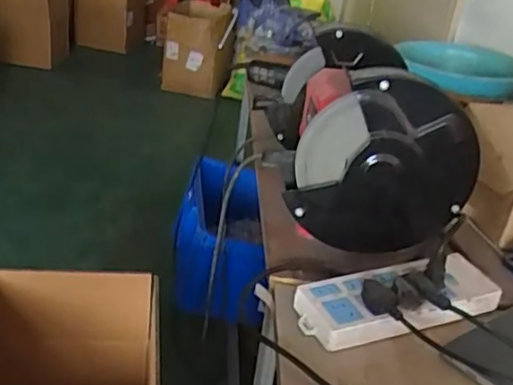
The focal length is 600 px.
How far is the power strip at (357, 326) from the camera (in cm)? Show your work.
Edge pixels: (299, 329), (498, 286)
True size ≈ 22.9 cm
Size in pixels = √((498 − 299)² + (329 − 286)²) = 204 px
Depth = focal length × true size / size in pixels = 600 × 22.9 / 204 = 67.4 cm
